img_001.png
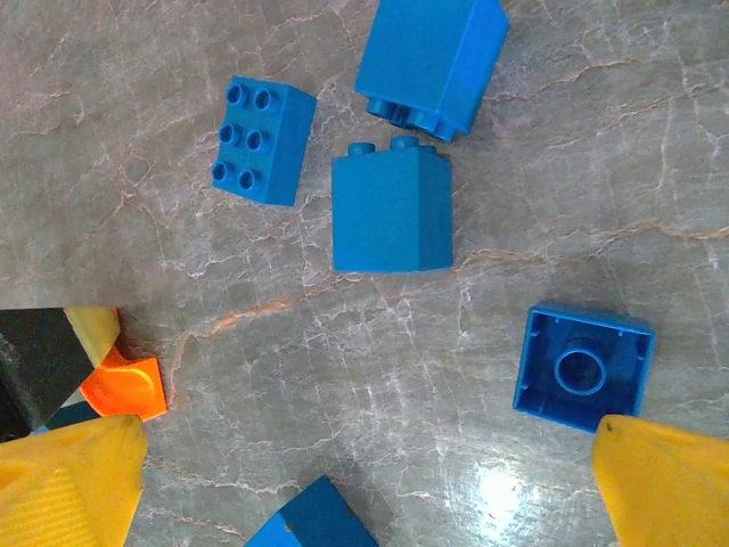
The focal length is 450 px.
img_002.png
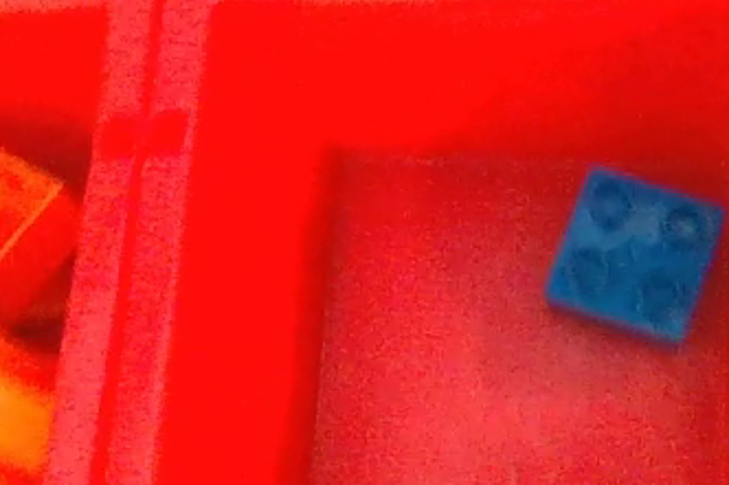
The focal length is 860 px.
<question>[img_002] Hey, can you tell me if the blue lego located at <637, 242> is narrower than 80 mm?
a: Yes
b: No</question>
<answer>a</answer>
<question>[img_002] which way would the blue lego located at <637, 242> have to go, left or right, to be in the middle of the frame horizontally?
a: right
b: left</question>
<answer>b</answer>
